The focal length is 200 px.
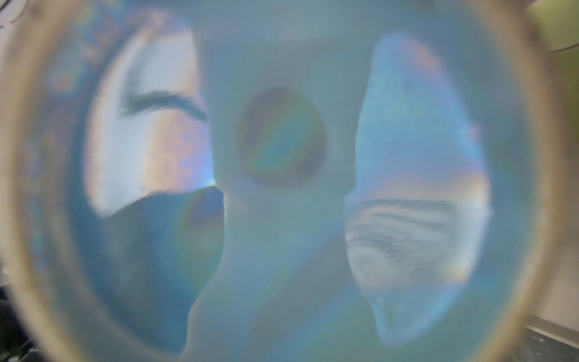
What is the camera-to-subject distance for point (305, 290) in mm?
104

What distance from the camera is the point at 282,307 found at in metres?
0.101

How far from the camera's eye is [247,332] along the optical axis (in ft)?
0.316

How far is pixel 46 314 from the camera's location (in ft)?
0.288

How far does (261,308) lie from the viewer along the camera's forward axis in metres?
0.101
